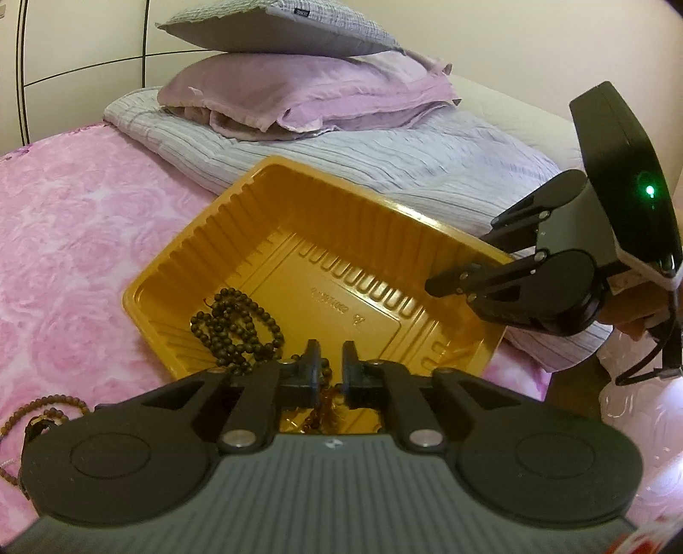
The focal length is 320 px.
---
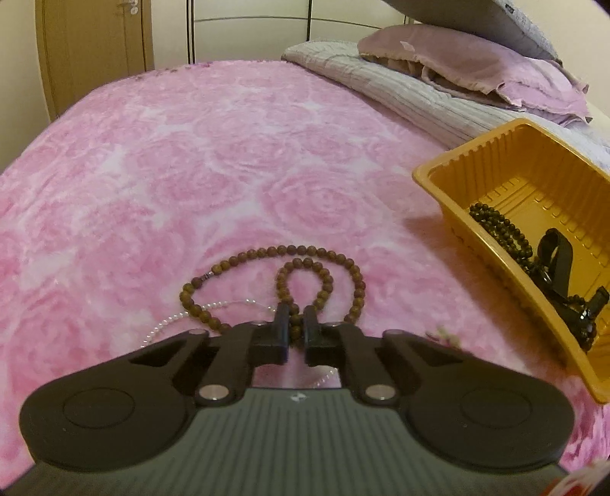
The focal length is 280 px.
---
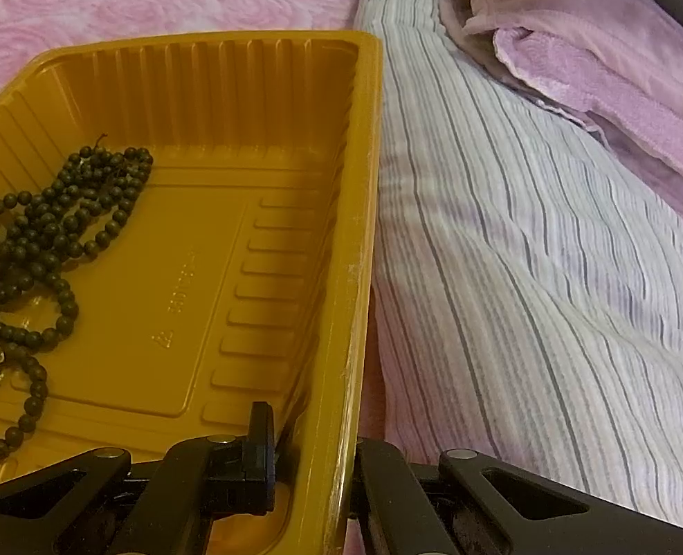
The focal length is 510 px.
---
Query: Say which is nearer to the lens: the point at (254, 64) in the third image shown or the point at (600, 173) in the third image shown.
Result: the point at (254, 64) in the third image shown
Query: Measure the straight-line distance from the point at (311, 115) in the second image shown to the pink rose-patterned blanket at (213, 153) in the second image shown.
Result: 23.2 cm
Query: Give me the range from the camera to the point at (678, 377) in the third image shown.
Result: 20.8 cm
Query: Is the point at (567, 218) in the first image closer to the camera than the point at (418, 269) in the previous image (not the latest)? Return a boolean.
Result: true
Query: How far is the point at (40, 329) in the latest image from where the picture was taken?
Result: 20.5 cm
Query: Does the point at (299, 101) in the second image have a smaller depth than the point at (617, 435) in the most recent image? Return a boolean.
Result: false
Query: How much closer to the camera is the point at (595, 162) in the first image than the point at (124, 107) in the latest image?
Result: 19.3 cm
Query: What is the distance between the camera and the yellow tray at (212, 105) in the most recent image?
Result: 27.9 cm
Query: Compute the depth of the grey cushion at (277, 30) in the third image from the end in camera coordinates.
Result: 40.1 cm
